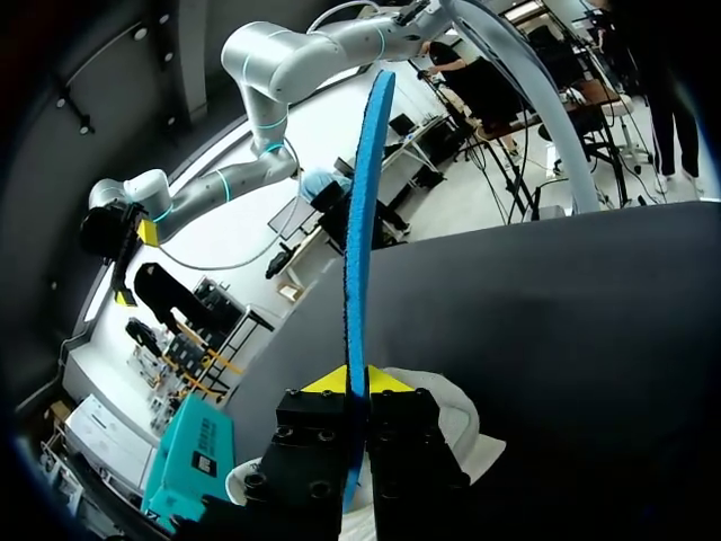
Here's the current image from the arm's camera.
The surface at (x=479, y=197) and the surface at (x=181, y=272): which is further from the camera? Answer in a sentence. Between the surface at (x=181, y=272) and the surface at (x=479, y=197), the one that lies farther from the camera is the surface at (x=181, y=272).
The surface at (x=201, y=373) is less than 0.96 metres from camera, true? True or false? false
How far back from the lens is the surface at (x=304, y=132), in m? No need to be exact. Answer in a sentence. From where the picture was taken, the surface at (x=304, y=132) is about 3.0 metres away.
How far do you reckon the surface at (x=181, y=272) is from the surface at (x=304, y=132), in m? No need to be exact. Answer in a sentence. Between the surface at (x=181, y=272) and the surface at (x=304, y=132), the distance is 2.6 metres.
